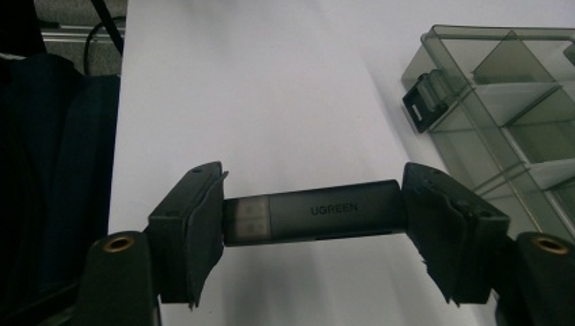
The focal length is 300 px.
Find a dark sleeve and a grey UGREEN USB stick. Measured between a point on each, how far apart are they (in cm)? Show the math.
Dark sleeve: at (54, 169), depth ≈ 20.1 cm
Grey UGREEN USB stick: at (332, 209), depth ≈ 8.5 cm
Gap across the image ≈ 17.3 cm
Depth gap = 20.1 - 8.5 = 11.6 cm
Straight-line distance = √(gap across the image² + depth gap²) = √(17.3² + 11.6²) = 20.8 cm
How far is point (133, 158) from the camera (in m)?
0.146
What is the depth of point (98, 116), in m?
0.231
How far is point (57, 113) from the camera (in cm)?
21.7
